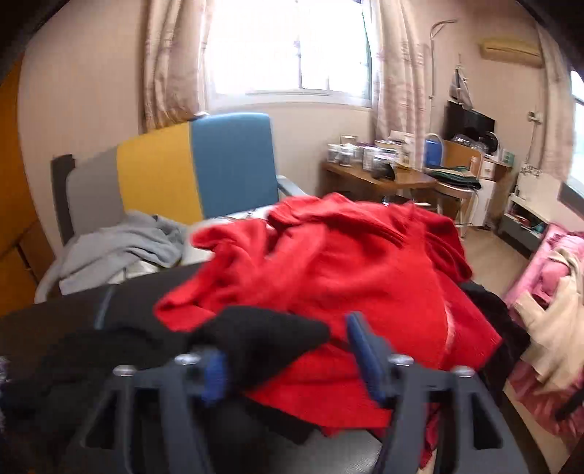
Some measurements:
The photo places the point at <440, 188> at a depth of 43.1 inches.
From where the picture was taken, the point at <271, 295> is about 9.5 inches away.
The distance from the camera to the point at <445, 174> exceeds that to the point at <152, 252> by 15.1 inches.
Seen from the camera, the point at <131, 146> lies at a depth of 28.8 inches.
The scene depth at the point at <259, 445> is 7.8 inches.
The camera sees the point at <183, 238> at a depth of 30.8 inches.
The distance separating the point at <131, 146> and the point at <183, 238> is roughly 20.6 inches.
